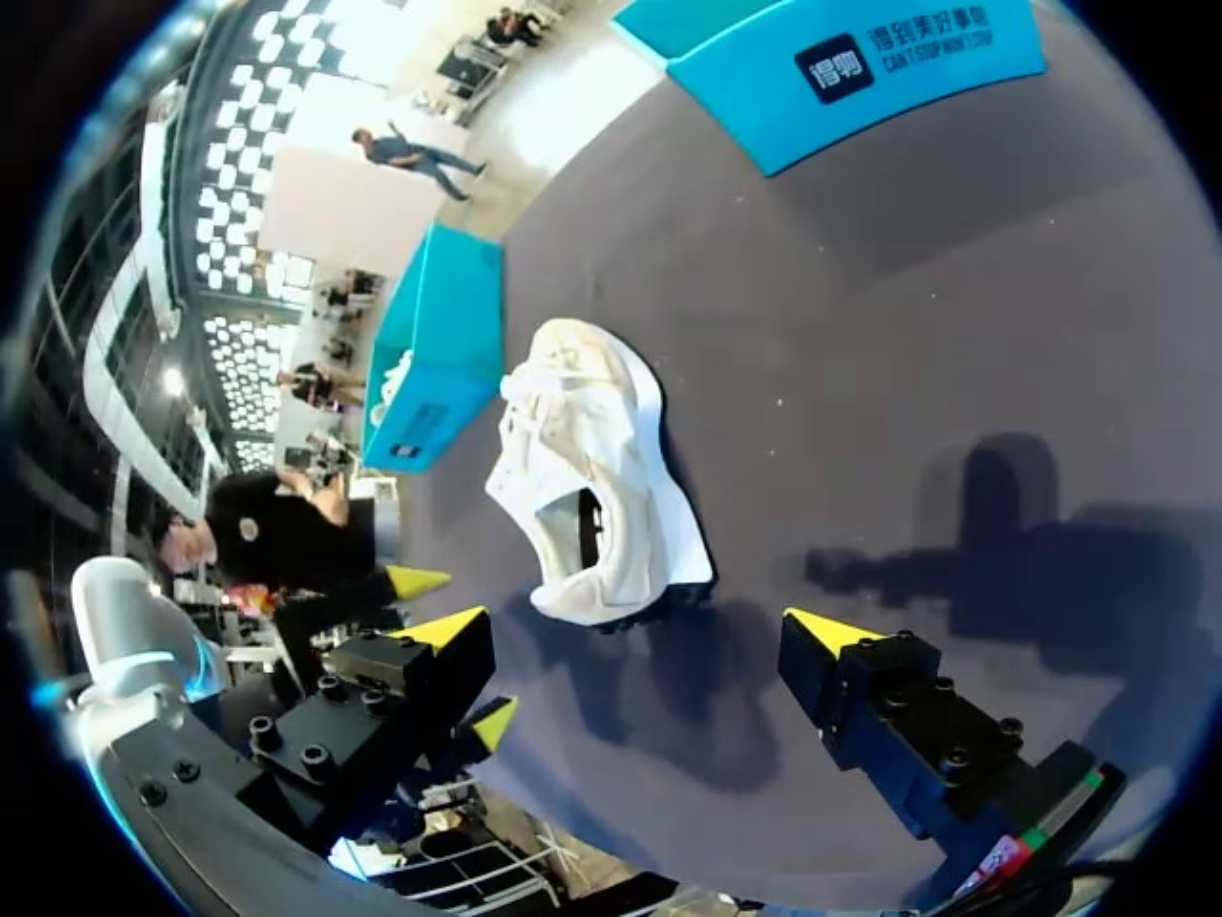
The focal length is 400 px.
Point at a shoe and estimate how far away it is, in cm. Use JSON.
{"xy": [583, 482], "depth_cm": 25.6}
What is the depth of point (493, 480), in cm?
29.9
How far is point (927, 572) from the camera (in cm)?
18.5
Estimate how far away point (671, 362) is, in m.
0.33
